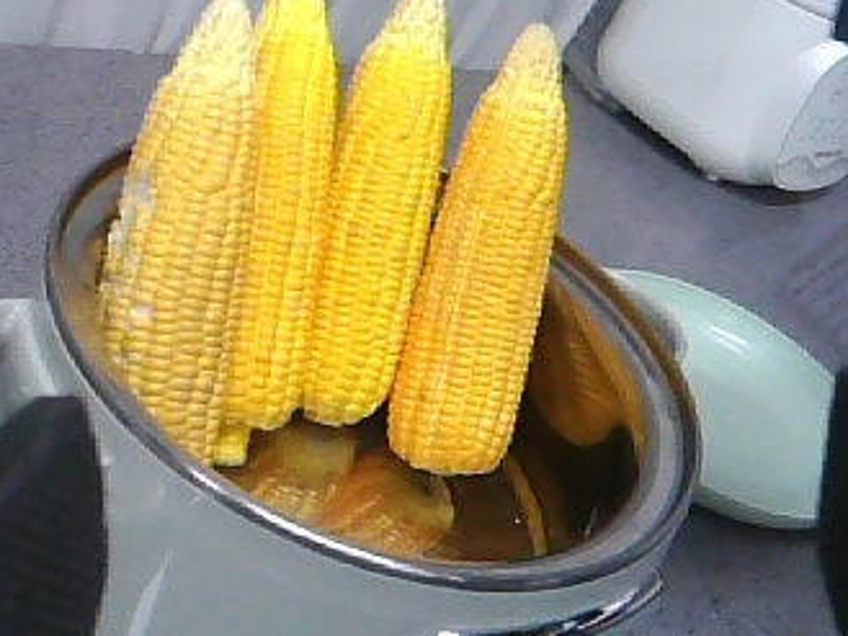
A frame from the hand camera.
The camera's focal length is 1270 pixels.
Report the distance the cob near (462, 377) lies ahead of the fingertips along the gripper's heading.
325mm
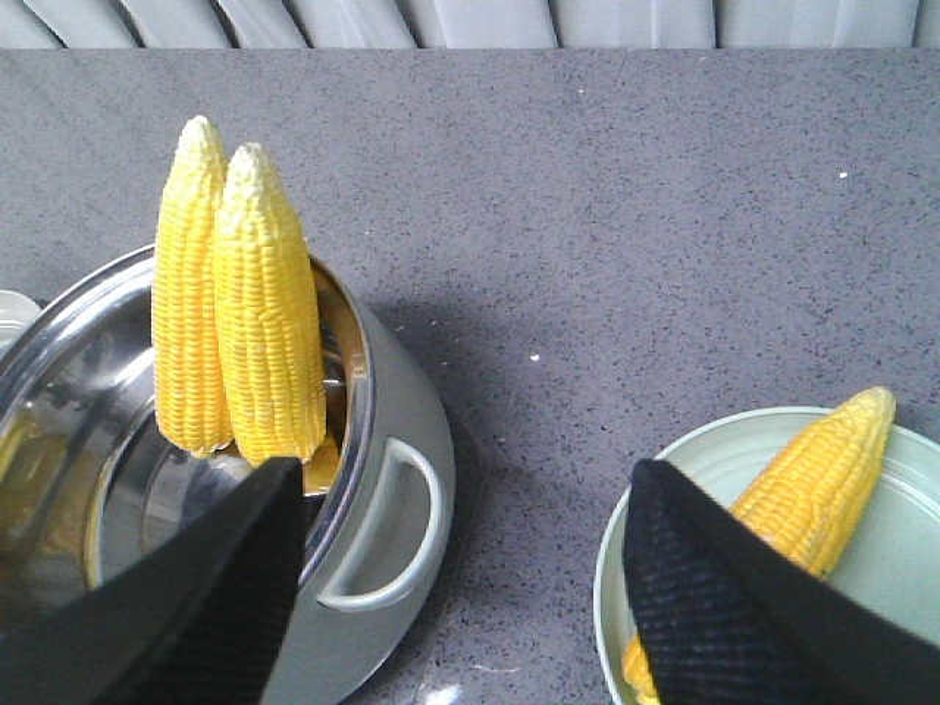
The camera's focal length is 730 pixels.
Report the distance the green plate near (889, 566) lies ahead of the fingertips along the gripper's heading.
177mm
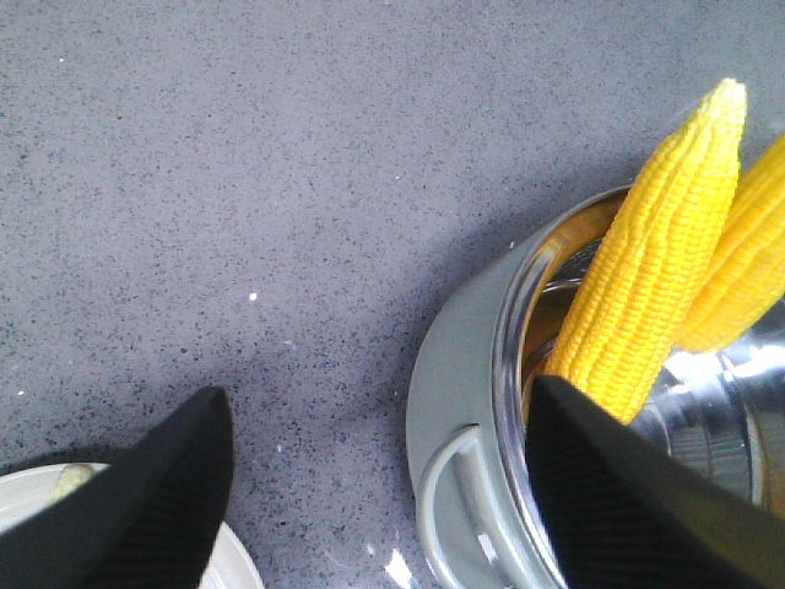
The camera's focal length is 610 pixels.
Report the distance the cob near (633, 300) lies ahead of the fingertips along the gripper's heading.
151mm
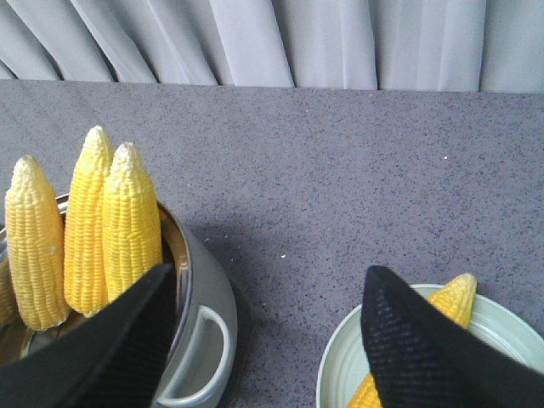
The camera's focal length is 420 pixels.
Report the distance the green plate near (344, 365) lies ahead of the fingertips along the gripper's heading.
198mm
